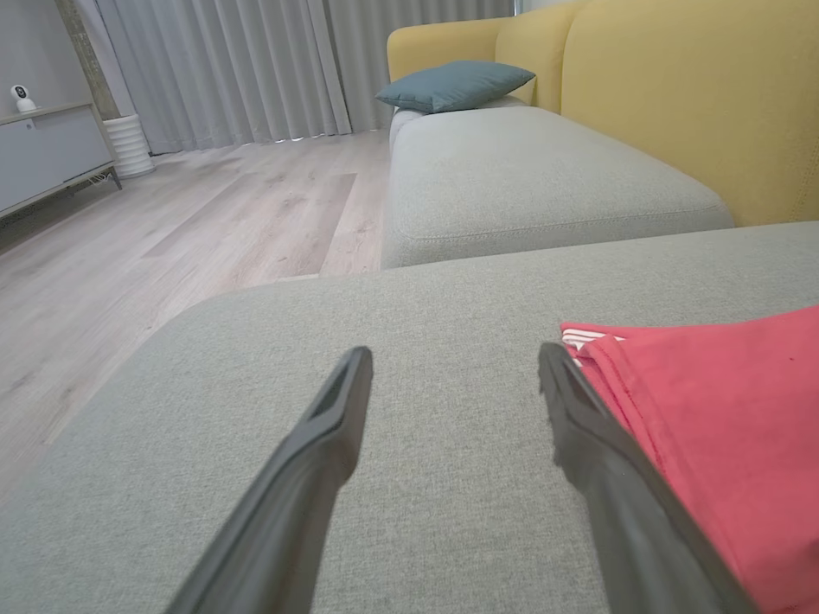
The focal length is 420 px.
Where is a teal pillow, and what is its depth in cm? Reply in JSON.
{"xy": [451, 87], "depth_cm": 155.2}
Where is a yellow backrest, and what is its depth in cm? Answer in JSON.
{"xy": [816, 98], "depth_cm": 54.7}
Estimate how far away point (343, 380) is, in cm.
9.1
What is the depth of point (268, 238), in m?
1.61
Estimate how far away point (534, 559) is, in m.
0.19
